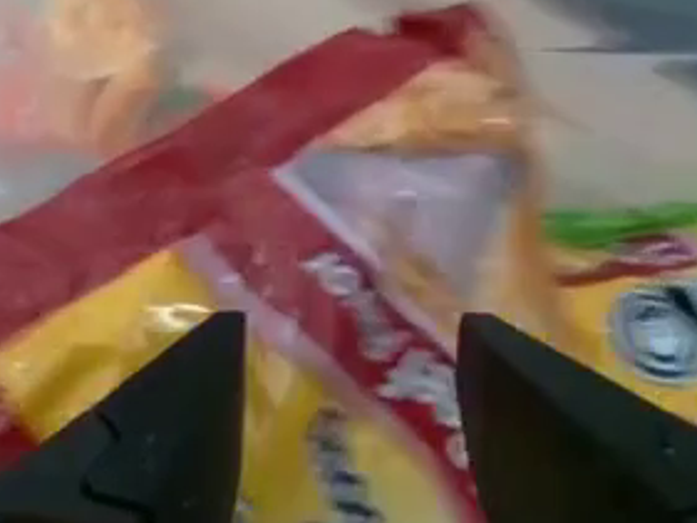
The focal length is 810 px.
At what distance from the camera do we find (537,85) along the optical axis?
297 millimetres

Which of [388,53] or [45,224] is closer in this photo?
[45,224]

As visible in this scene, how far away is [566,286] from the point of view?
7.32 inches

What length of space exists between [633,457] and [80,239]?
0.243ft

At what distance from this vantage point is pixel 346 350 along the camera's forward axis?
0.397 ft

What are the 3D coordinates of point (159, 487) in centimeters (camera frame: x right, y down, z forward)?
(-1.5, 1.7, 6.2)

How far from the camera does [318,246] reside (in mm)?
121

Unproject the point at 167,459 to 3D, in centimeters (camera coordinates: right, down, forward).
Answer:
(-1.5, 1.6, 6.6)

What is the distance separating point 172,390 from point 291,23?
231mm

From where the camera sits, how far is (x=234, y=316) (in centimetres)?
10.3

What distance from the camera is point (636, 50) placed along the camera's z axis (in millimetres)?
308

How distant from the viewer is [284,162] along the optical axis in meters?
0.123

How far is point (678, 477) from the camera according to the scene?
6.7 cm

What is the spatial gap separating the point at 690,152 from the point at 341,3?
0.138 m

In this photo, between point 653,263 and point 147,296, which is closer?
point 147,296

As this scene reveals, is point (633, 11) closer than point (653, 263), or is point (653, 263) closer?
point (653, 263)

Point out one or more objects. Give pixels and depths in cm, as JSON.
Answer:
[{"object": "red-and-yellow food packet", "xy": [226, 254], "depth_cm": 11.6}]

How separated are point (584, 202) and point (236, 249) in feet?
0.653
